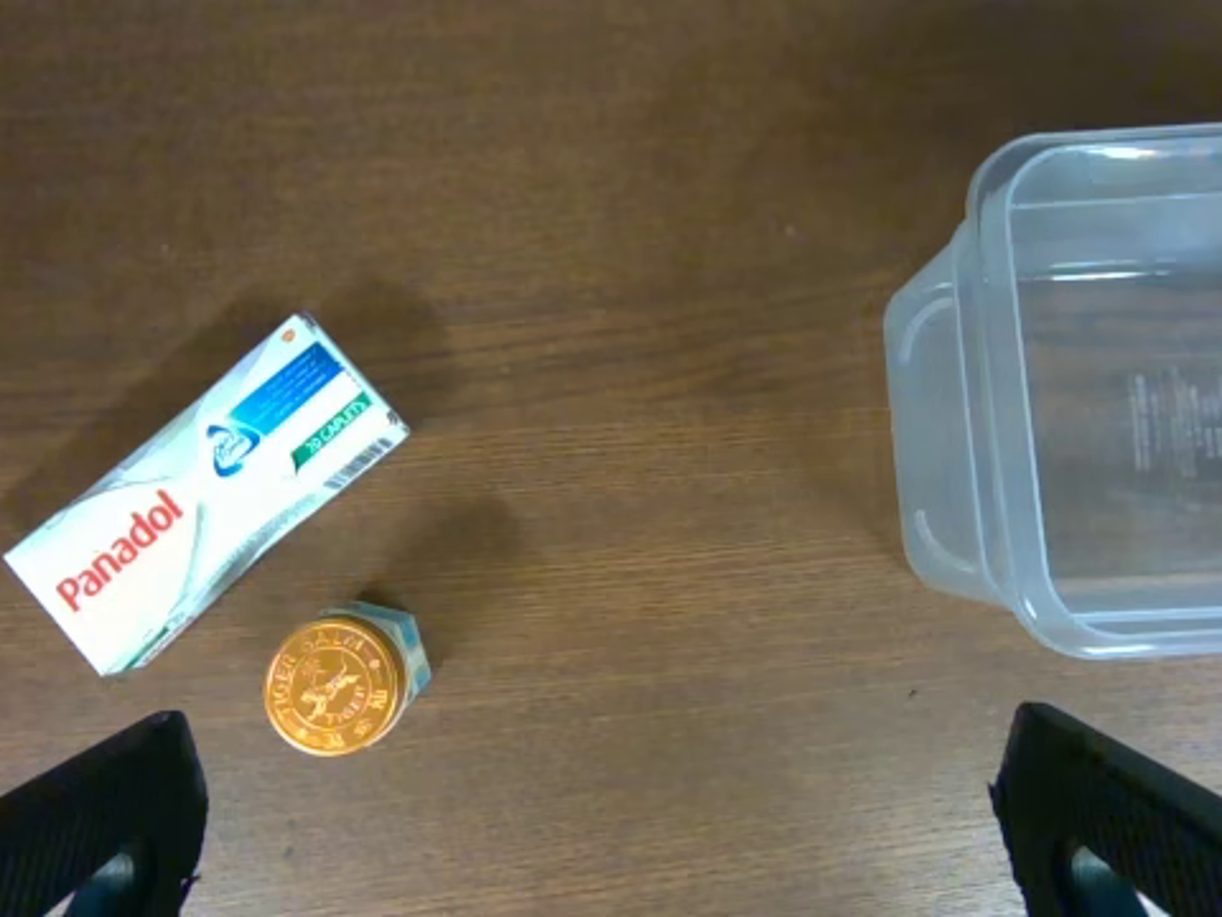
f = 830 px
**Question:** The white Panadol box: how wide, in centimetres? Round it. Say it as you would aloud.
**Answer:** five centimetres

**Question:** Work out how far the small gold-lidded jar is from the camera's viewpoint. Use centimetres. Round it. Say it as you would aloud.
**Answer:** twenty-three centimetres

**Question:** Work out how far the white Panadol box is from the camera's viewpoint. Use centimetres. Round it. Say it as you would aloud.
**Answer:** twenty-five centimetres

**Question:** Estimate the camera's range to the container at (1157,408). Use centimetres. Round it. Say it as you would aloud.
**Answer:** thirty-one centimetres

